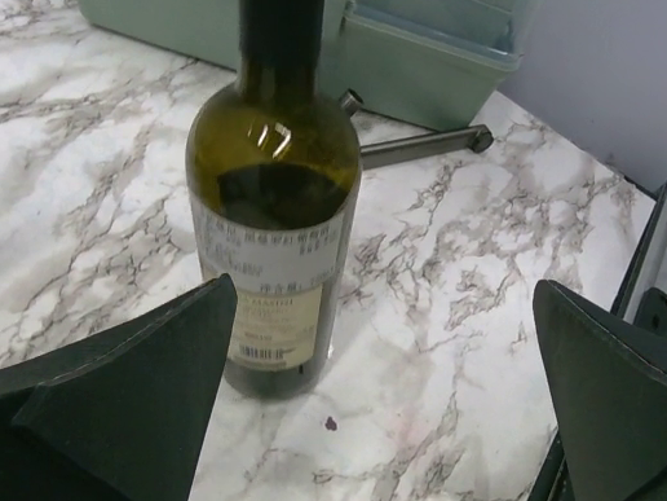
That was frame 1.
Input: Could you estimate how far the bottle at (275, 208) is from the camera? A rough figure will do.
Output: 0.19 m.
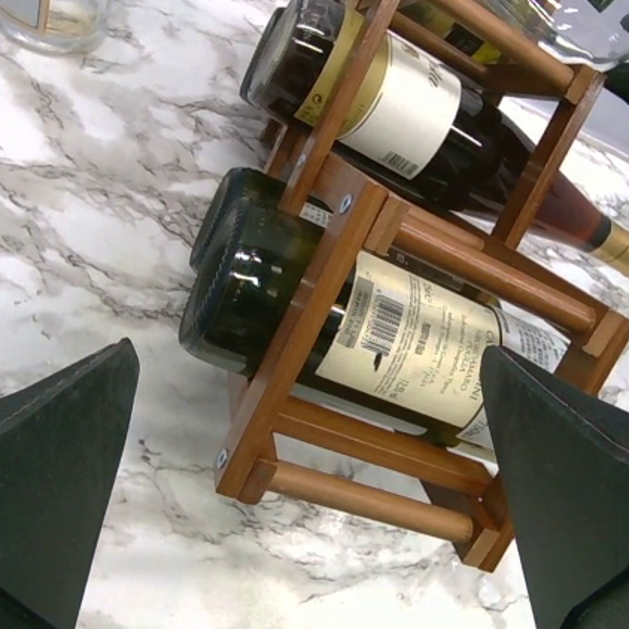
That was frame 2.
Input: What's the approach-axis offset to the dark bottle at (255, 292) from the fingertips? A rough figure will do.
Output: 0.06 m.
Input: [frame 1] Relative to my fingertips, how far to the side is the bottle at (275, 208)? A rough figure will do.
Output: Left 0.04 m.
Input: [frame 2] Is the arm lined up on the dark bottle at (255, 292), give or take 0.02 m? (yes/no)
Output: No.
